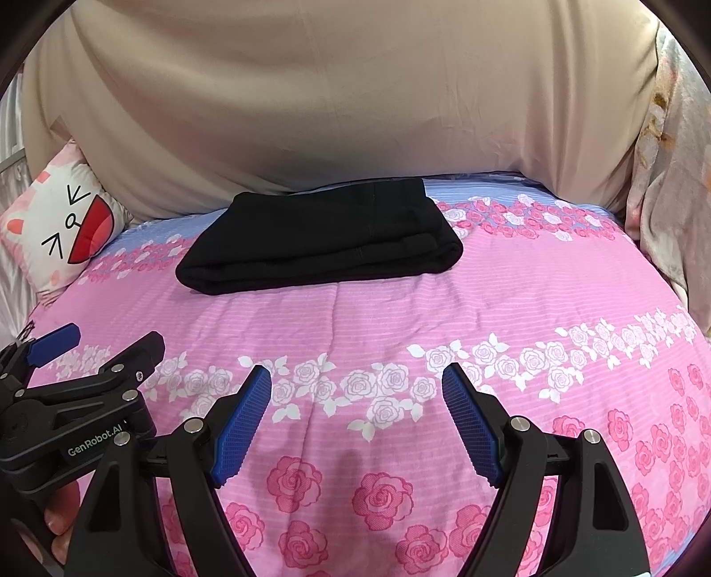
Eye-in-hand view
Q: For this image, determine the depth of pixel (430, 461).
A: 0.145 m
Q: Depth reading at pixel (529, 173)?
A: 0.419 m
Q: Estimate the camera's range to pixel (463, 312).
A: 0.237 m
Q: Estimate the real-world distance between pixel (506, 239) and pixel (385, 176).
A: 0.240 m
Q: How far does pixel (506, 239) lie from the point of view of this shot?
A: 0.329 m
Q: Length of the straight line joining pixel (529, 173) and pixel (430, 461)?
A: 0.530 m
